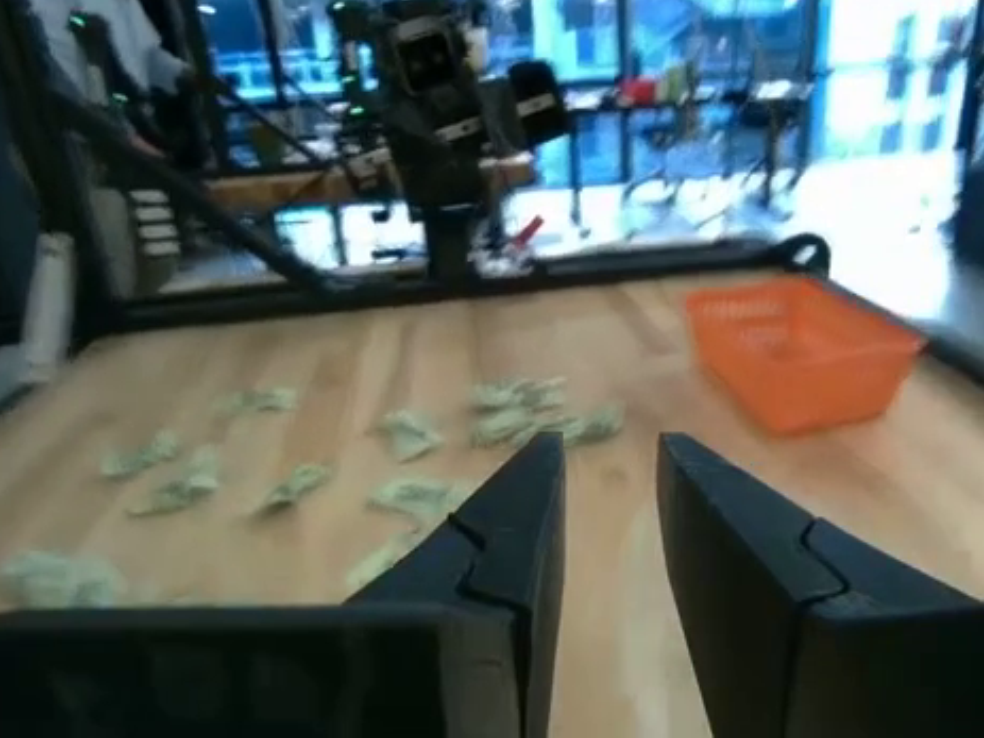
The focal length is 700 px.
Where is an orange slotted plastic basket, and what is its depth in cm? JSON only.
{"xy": [834, 379], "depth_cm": 43.3}
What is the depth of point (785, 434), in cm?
45.2
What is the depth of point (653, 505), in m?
0.389
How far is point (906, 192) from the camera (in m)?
4.011
